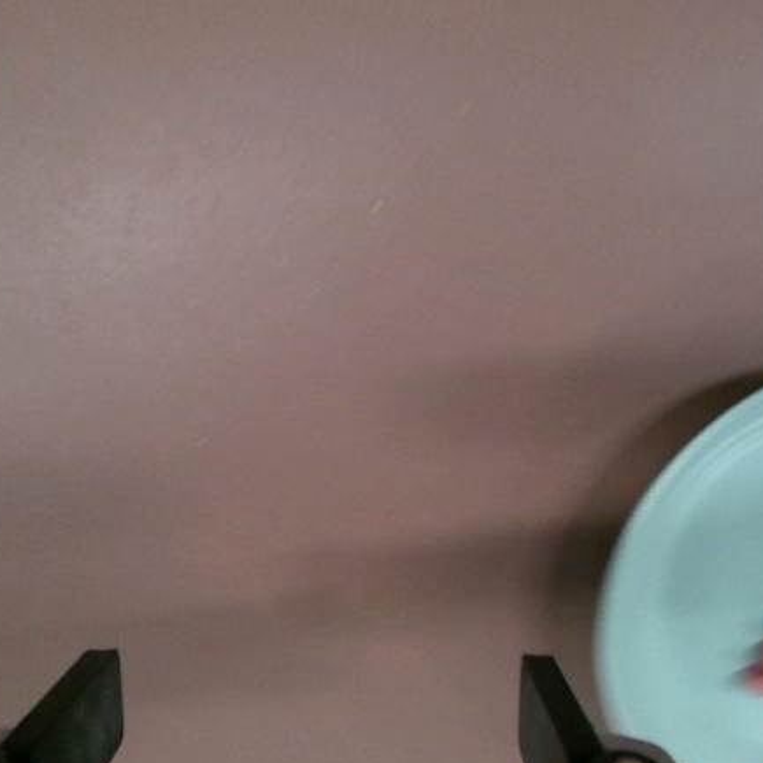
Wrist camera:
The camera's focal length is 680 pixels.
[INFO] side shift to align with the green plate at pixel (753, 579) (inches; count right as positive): +6.1
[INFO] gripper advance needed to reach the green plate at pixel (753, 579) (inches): 3.4
